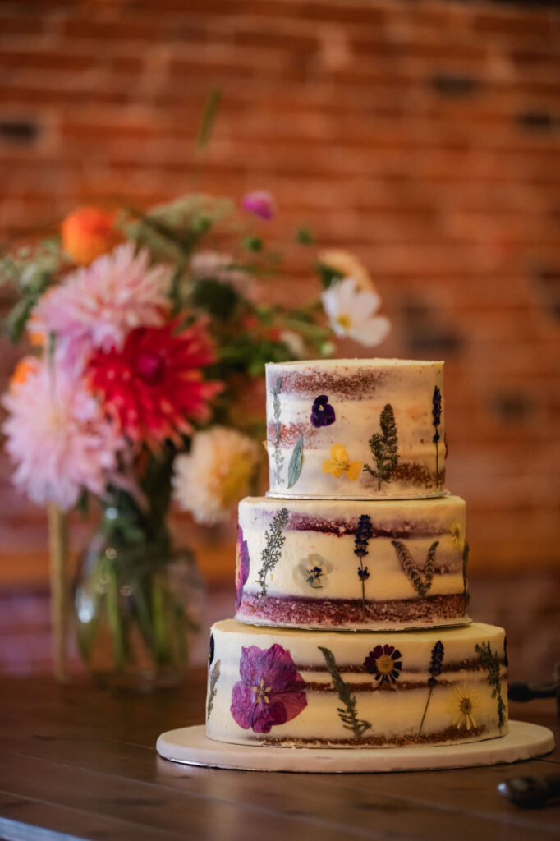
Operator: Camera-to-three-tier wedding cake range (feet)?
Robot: about 5.5 ft
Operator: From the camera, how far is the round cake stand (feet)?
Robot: about 5.3 ft
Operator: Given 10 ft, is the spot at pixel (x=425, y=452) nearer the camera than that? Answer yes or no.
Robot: yes
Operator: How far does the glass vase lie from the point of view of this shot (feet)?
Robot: about 7.2 ft
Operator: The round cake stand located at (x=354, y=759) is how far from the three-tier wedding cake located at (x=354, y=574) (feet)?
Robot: about 0.5 ft
